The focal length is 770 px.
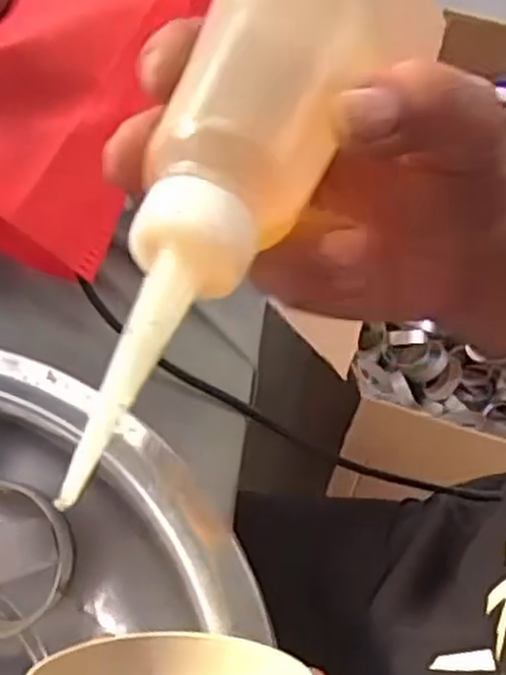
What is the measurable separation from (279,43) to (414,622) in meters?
0.259

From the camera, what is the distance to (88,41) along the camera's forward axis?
391mm

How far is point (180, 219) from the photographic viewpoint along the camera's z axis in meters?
0.181

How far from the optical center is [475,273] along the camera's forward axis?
280 millimetres

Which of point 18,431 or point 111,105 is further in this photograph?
point 111,105

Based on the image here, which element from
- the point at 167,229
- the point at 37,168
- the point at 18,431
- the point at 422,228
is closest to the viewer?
the point at 167,229

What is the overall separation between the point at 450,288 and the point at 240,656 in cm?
14.9

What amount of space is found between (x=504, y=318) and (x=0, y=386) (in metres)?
0.208

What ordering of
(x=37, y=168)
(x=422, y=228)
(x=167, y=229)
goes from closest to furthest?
(x=167, y=229)
(x=422, y=228)
(x=37, y=168)

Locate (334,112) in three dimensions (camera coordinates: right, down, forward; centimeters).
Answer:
(2.0, -5.6, 20.2)

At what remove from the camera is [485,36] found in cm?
105.5

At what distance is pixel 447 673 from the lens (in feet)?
1.006

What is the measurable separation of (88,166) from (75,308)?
3.08 inches

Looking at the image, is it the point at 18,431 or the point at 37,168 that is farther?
the point at 37,168

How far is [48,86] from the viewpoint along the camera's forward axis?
0.389 metres

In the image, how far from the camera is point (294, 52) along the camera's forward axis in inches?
8.76

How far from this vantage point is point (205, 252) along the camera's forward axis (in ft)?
0.604

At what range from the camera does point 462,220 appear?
25.8 centimetres

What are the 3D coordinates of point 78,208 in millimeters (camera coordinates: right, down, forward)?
(-90, -66, 393)

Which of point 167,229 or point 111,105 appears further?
point 111,105

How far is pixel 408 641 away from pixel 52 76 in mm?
320

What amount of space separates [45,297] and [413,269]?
23.3cm

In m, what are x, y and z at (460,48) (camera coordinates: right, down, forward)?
(0.265, -0.373, 1.063)
